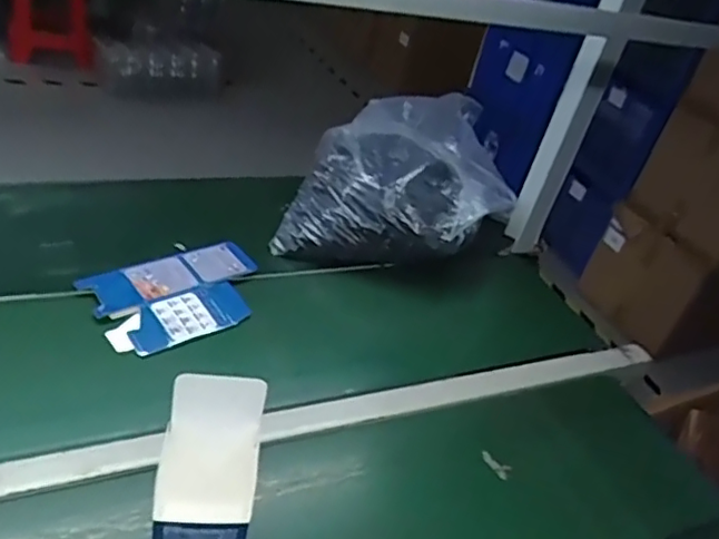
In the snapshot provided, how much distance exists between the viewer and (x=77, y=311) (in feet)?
2.680

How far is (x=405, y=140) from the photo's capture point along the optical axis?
3.702 ft

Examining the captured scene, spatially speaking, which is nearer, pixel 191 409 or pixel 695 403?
pixel 191 409

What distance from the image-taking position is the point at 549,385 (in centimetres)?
94.0

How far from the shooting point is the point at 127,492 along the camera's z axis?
0.635 m

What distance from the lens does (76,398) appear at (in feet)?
2.434

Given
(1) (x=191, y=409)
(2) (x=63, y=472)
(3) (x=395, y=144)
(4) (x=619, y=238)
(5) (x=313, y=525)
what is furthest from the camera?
(4) (x=619, y=238)

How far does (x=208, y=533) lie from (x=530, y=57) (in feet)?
7.087

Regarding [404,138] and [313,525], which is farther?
[404,138]

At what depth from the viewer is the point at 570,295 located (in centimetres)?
251.0

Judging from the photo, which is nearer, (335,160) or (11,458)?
(11,458)

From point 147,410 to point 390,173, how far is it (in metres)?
0.509

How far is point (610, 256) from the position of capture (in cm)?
240.1

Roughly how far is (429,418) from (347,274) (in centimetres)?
28.7

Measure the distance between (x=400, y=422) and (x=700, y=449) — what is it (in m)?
0.761

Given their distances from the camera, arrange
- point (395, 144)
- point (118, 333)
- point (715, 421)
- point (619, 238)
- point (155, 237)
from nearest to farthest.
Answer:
1. point (118, 333)
2. point (155, 237)
3. point (395, 144)
4. point (715, 421)
5. point (619, 238)

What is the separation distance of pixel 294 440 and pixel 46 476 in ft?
0.858

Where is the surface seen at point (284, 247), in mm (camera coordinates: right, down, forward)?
(-114, -33, 998)

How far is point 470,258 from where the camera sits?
3.686 feet

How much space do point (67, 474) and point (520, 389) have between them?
58.0 cm

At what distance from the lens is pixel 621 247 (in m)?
2.349

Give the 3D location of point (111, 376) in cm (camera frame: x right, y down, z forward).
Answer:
(-29.0, 12.6, 77.1)

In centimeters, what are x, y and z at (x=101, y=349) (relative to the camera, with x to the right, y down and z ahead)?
(-30.9, 9.5, 79.0)
